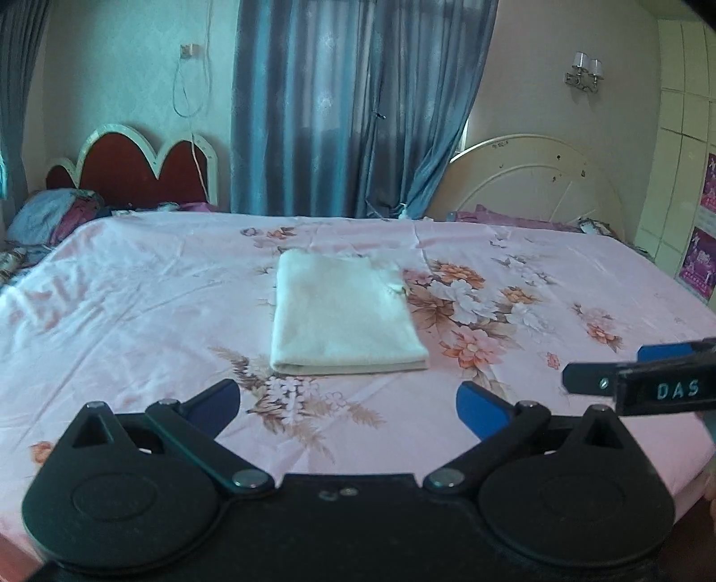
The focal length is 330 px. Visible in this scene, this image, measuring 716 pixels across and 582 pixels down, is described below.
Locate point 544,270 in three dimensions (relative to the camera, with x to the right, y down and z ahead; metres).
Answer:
(0.458, -0.081, 0.693)

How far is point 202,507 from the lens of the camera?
4.9 cm

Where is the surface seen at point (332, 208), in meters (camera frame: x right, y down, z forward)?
(-0.108, -0.539, 1.823)

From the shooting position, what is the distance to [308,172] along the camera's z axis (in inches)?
67.70

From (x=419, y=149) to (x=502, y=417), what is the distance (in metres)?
1.89

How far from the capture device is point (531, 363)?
0.40 metres

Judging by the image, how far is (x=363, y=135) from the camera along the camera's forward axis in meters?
1.62

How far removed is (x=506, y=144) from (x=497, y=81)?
0.41 metres

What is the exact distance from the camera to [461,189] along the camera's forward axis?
1.84 meters

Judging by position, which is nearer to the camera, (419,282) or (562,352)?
(562,352)

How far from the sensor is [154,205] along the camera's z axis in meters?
1.63

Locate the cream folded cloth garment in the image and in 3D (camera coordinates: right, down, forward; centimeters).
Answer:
[342,324], at (-1.2, 2.6, 43.4)

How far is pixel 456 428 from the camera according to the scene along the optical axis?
309mm

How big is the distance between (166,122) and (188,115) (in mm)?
144

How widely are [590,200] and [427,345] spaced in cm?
236.6

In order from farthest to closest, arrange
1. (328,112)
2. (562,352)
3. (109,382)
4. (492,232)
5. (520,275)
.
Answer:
1. (328,112)
2. (492,232)
3. (520,275)
4. (562,352)
5. (109,382)

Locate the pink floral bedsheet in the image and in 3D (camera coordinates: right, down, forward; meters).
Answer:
(134,313), at (-0.325, 0.013, 0.422)

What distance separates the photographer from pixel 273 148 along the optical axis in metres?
1.59

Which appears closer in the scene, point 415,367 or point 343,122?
point 415,367
